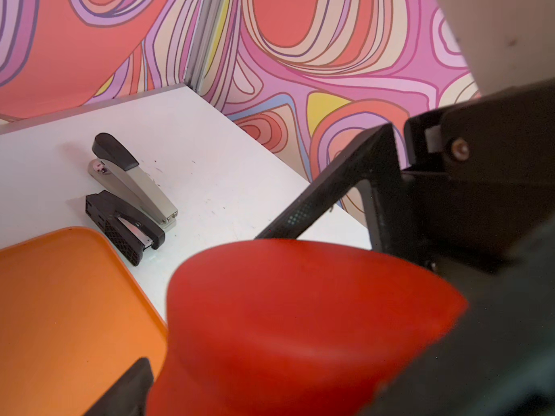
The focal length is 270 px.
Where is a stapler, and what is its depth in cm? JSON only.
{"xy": [130, 229], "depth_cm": 35.3}
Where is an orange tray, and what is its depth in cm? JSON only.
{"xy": [6, 338], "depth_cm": 25.3}
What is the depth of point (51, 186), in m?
0.369
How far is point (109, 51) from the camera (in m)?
0.499
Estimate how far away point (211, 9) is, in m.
0.637
